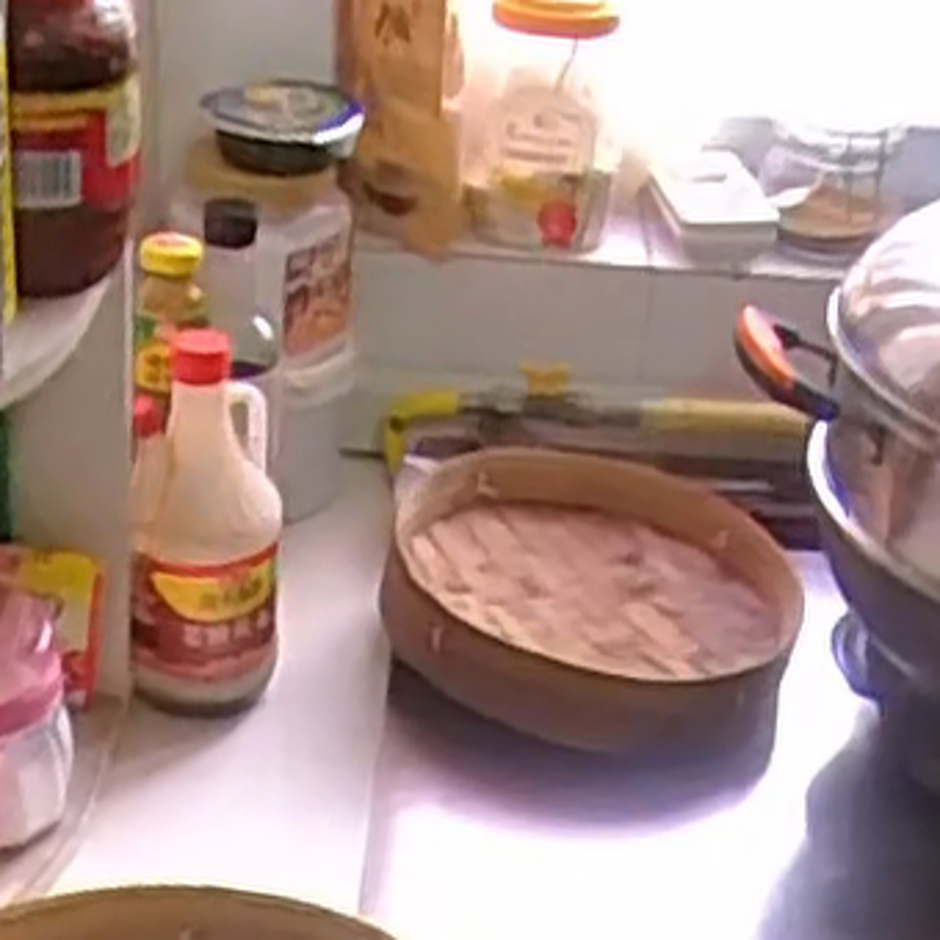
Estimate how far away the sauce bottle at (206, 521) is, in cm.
98.1
